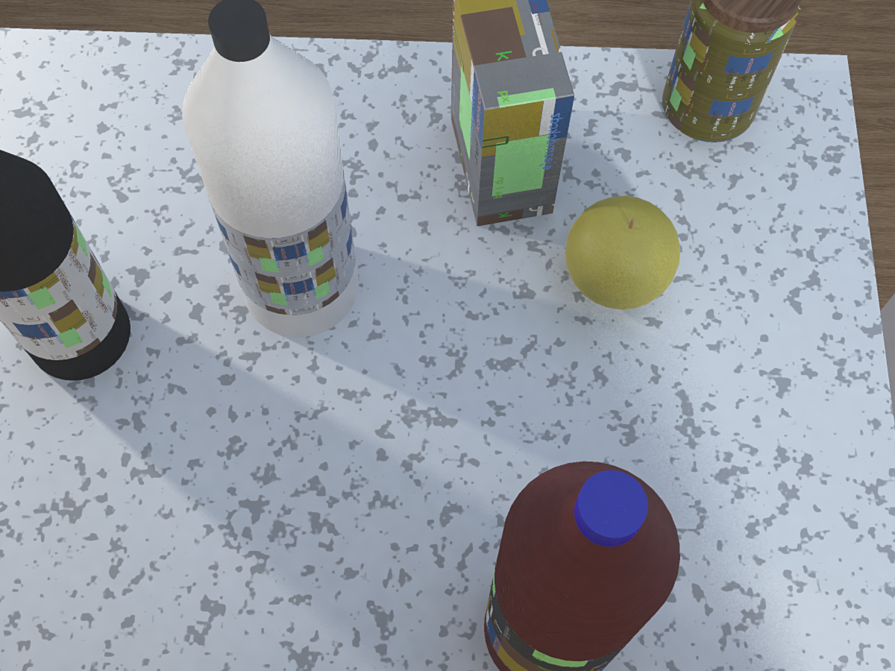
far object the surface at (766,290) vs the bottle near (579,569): the surface at (766,290)
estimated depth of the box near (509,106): 0.768 m
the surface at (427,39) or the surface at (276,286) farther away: the surface at (427,39)
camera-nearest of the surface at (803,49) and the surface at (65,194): the surface at (65,194)
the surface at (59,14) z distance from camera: 2.140 m
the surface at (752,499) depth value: 0.824 m
